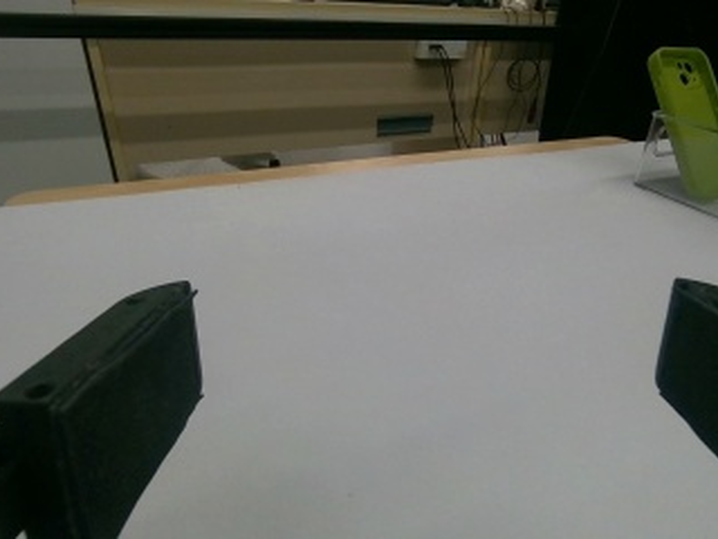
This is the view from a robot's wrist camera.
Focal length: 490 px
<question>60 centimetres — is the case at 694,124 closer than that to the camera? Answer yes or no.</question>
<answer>Yes.</answer>
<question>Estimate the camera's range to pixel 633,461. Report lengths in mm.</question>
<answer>195 millimetres.</answer>
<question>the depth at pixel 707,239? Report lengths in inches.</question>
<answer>15.1 inches.</answer>
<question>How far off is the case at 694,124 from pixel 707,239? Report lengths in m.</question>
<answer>0.115 metres.</answer>
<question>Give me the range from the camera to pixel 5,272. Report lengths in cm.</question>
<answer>31.1 centimetres.</answer>
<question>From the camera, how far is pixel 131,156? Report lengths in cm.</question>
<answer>137.4 centimetres.</answer>
